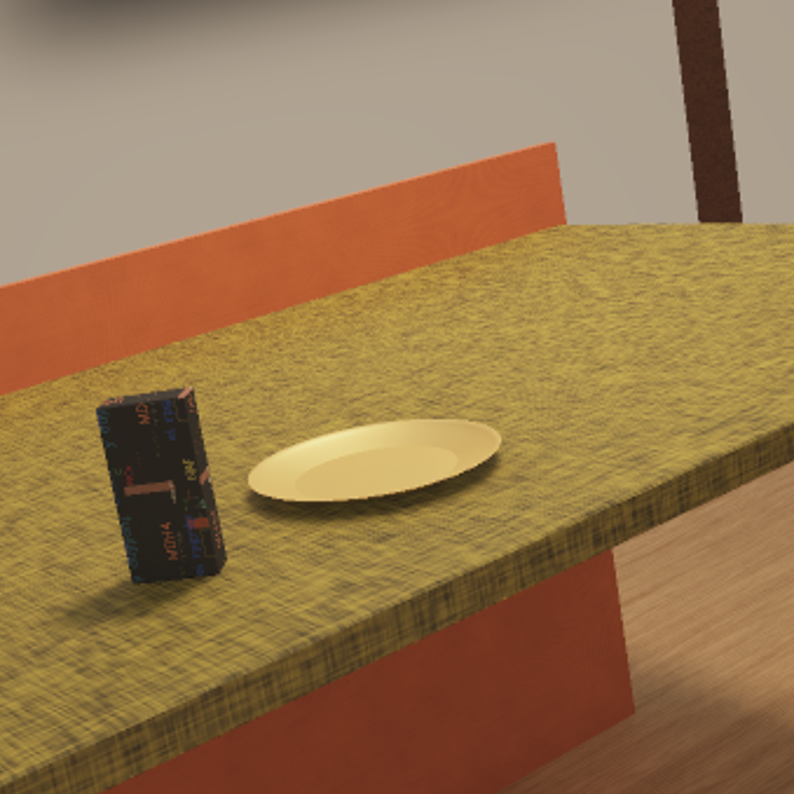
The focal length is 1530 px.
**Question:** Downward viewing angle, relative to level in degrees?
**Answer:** 14 degrees.

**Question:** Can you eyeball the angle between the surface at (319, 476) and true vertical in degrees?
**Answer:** 89 degrees.

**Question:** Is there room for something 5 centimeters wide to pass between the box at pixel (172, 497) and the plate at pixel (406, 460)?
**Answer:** Yes.

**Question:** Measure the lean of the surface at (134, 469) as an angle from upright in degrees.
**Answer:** 0 degrees.

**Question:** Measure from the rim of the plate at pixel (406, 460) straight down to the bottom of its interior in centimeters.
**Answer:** 1 centimeter.

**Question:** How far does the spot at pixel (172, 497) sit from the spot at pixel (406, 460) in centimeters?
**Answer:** 24 centimeters.

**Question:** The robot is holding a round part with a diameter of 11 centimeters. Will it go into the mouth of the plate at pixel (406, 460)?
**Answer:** Yes.

